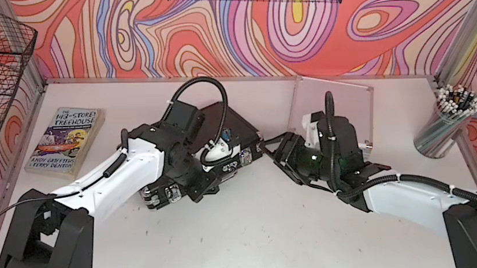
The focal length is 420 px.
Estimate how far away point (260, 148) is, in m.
0.89
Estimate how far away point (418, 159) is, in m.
1.06
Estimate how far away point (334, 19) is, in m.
1.12
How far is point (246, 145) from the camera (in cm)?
95.0
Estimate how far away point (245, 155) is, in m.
0.94
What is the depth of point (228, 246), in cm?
91.6
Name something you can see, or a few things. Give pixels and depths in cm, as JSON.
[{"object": "silver pencil cup", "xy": [455, 105], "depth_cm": 92.6}, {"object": "treehouse paperback book", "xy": [68, 139], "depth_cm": 105.4}]
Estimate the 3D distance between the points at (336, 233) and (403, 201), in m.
0.35
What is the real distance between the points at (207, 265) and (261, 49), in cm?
60.7
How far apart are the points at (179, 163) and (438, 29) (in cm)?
86.2
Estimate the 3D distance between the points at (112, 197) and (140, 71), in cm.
74.7
